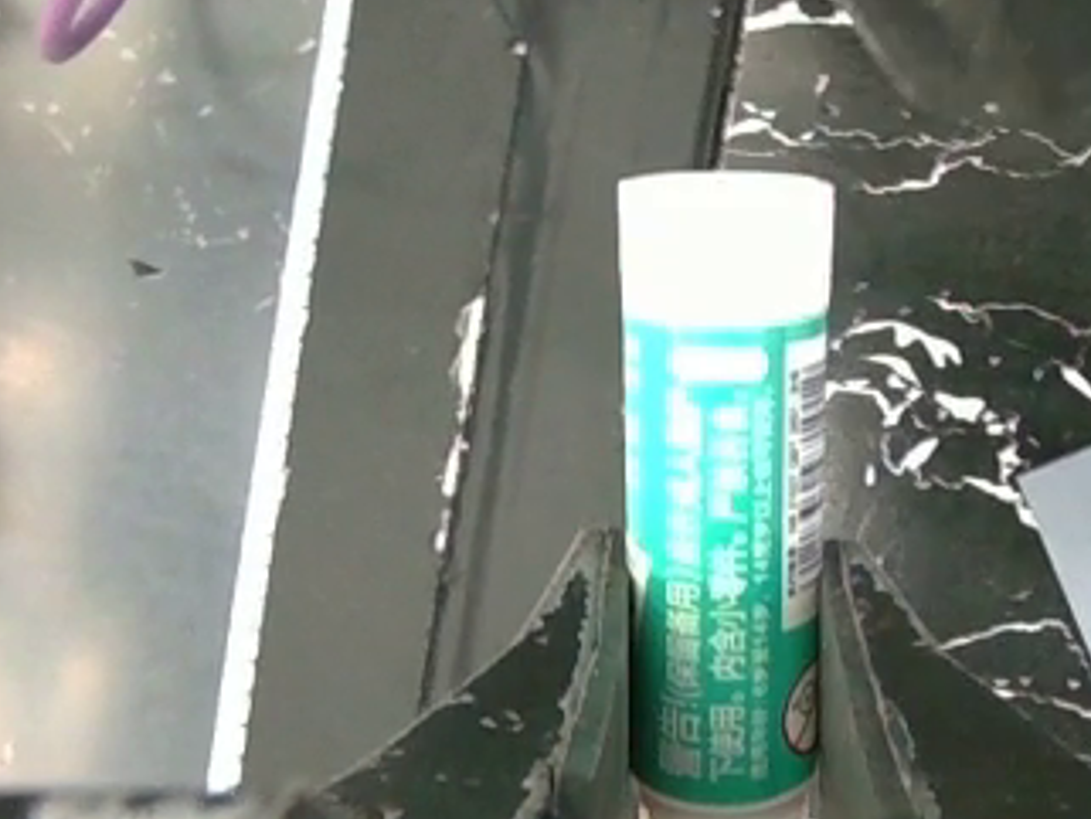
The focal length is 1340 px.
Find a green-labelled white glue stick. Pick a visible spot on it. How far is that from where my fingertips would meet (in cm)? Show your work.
Where the fingertips would meet: at (731, 562), depth ≈ 14.9 cm
Green-labelled white glue stick: at (722, 246), depth ≈ 11.7 cm
Ahead = object depth - fingertip depth = 11.7 - 14.9 = -3.2 cm
Right of the fingertips ≈ 0.0 cm
Down from the fingertips ≈ -3.2 cm
Total distance = √(ahead² + right² + down²) = √((-3.2)² + 0.0² + (-3.2)²) = 4.5 cm
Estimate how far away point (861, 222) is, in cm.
42.0
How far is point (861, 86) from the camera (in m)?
0.418
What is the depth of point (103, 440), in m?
0.447
